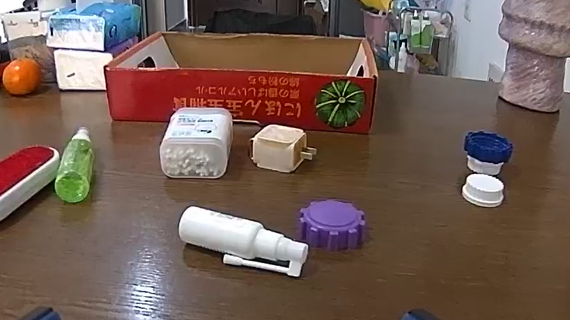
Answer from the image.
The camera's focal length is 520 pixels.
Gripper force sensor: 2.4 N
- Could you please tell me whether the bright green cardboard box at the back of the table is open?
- The cardboard box is open, but it is red rather than bright green.
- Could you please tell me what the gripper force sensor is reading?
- The gripper force sensor is reading 2.4 N.
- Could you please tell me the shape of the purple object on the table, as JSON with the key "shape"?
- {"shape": "round with a notched edge"}
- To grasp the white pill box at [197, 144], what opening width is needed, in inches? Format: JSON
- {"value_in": 2.6}
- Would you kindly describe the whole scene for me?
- A brown table holds several small items, including a white bottle with a nozzle, a purple notched cap, a green bottle and a clear container of small white pieces. Behind them is an open red cardboard box with upside-down Japanese writing. An orange fruit and some packages sit at the back left, and a tall pale textured object stands at the back right.
